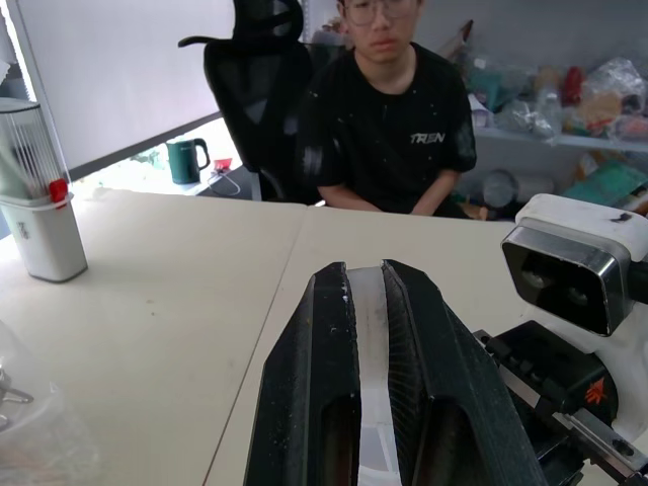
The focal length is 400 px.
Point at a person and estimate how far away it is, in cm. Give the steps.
Pixel: (390, 122)
Edges: (300, 109), (470, 109)
Apparent size = 470 - 300 = 170 px
Physical size ≈ 38.9 cm
Depth = focal length × physical size / apparent size = 400 × 38.9 / 170 = 91.5 cm
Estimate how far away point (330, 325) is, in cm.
6.9
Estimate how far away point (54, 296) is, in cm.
43.8
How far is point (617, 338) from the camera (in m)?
0.159
